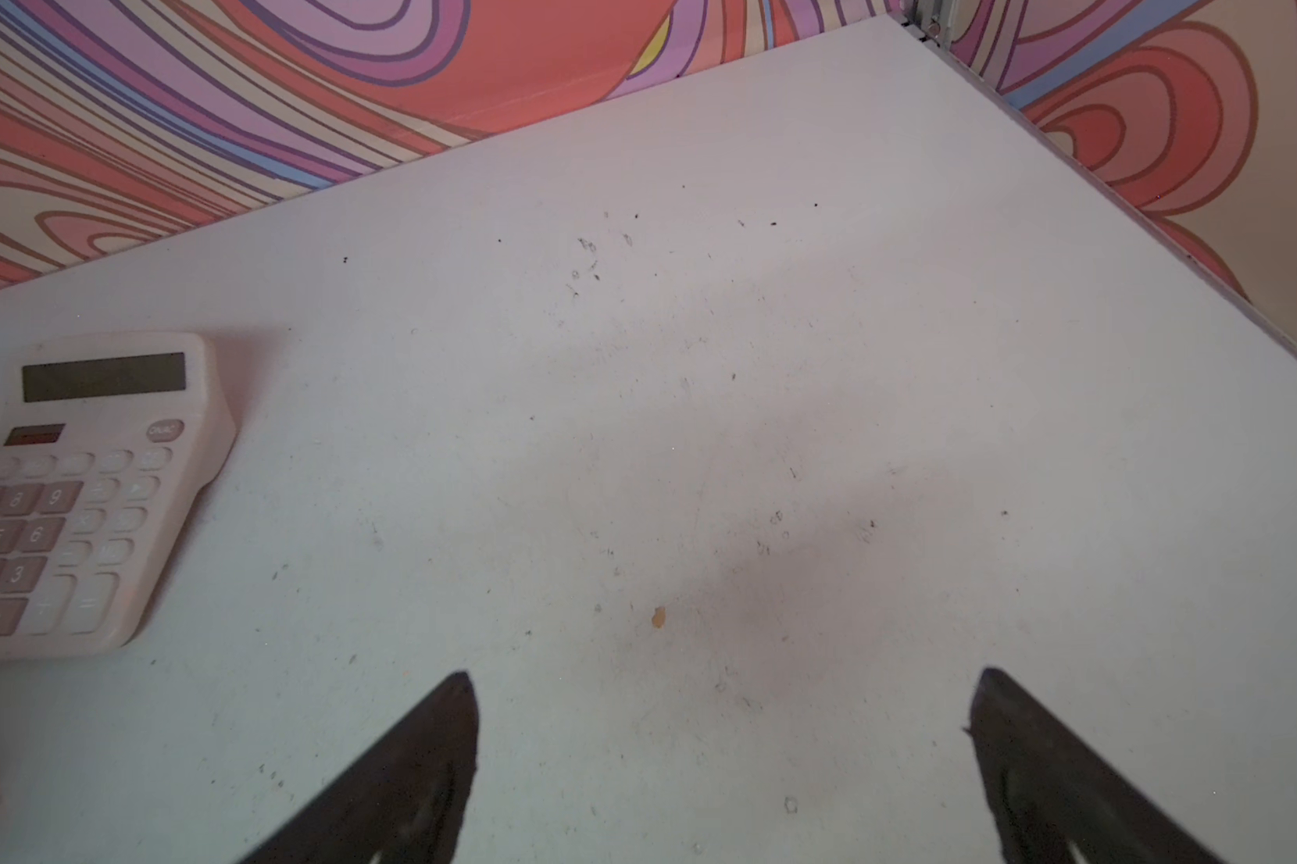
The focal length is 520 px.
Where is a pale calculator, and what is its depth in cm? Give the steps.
Location: (113, 429)
Endpoints: (115, 334), (115, 647)
Apparent size = 647 - 334 = 313 px
True size ≈ 15.3 cm
Depth = focal length * true size / apparent size = 520 * 15.3 / 313 = 25.4 cm
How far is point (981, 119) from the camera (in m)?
0.363
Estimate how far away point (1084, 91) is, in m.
0.376
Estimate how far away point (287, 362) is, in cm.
31.6
